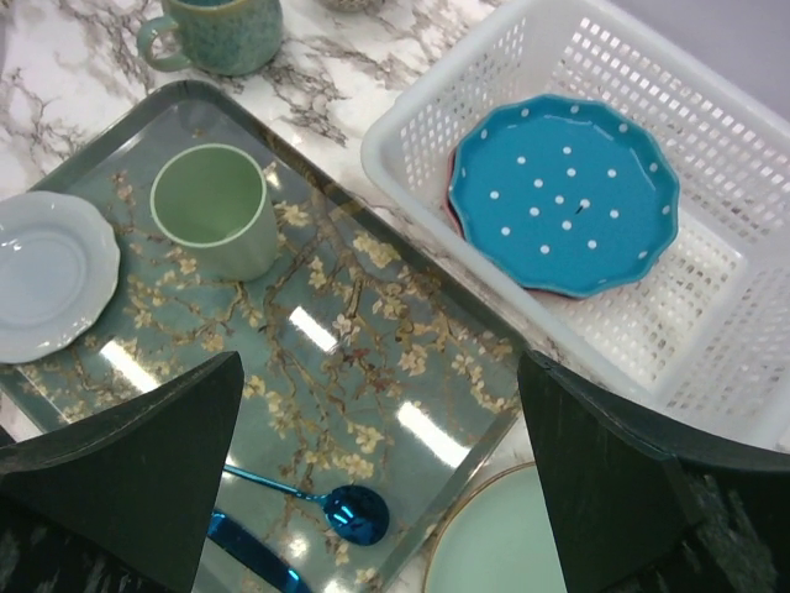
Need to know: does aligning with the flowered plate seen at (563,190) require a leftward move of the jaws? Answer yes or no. no
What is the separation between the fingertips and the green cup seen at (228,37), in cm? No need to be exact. ~41 cm
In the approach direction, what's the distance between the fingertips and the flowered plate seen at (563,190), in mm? ~270 mm
